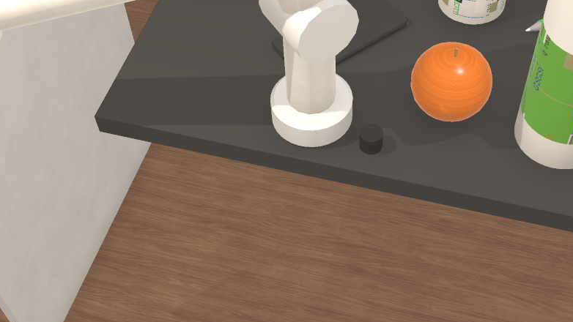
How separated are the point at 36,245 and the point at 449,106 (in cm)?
90.1

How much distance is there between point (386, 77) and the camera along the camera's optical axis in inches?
36.28

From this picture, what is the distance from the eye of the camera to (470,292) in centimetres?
164.7

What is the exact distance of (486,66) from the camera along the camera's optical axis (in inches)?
33.09

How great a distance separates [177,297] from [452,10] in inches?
36.69

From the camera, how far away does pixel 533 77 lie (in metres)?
0.785

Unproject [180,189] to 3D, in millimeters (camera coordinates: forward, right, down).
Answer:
(1826, -227, 62)

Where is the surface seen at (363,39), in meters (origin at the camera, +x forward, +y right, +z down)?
(0.946, 0.086, -0.135)

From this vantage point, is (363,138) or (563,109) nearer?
(563,109)

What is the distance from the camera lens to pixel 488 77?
839 millimetres

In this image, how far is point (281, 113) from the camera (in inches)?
33.59

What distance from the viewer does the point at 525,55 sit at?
93.1 centimetres

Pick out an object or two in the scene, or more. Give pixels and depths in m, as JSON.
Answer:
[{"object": "cap", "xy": [371, 139], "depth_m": 0.846}]

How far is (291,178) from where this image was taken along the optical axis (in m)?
1.829

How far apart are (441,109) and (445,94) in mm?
18

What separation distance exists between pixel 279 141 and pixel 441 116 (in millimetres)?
166
